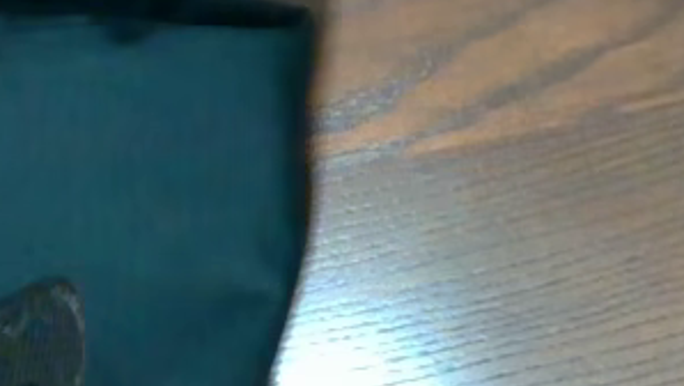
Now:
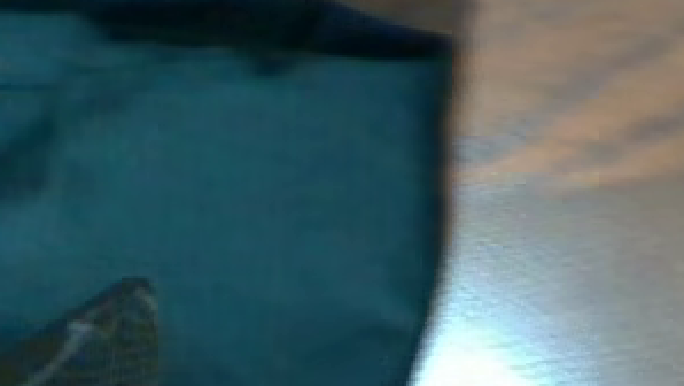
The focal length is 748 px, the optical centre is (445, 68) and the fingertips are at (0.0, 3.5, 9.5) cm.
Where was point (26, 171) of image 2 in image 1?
out of view
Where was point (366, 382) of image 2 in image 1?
[232, 350]
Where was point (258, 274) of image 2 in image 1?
[119, 249]
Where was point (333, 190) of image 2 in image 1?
[195, 160]
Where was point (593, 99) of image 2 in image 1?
[449, 68]
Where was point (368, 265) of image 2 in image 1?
[232, 234]
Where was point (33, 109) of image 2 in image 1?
out of view
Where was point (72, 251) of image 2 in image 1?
out of view
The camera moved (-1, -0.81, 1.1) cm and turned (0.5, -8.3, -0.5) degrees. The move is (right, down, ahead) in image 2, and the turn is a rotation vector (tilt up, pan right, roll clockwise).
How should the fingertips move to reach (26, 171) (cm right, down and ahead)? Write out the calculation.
Same point in image 1: out of view, so can't triangulate
Depth by eye ~ 26.5 cm
Right of the camera ~ -15.0 cm
Down from the camera ~ 3.7 cm
Offset = (right, down, depth) - fingertips = (-15.0, 3.7, 26.5) - (0.0, 3.5, 9.5) = (-15.0, 0.2, 17.0) cm
Between the fingers? no
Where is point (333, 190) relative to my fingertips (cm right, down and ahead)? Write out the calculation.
Same point in image 1: (195, 160)
Lens distortion: small
Without the rotation = (195, 160) rotated by (-0.5, 8.3, 0.5) degrees = (310, 162)
Shift in y = 162 - 190 = -28 px
Pixels from centre = 162 - 68 = 94 px
Depth = (focal length * move down - pixels from centre * move ahead) / shift = (748 * (-0.81) - 94 * 1.1) / (-28) = (-605.88 - 103.4) / (-28) = -709.28 / (-28) = 25.3 cm
Right of the camera = (x - centre x) * depth / focal length = (333 - 445) * 25.3 / 748 = -3.8 cm
Down from the camera = (y - centre y) * depth / focal length = (190 - 68) * 25.3 / 748 = 4.1 cm
Offset = (right, down, depth) - fingertips = (-3.8, 4.1, 25.3) - (0.0, 3.5, 9.5) = (-3.8, 0.6, 15.8) cm
Between the fingers? no
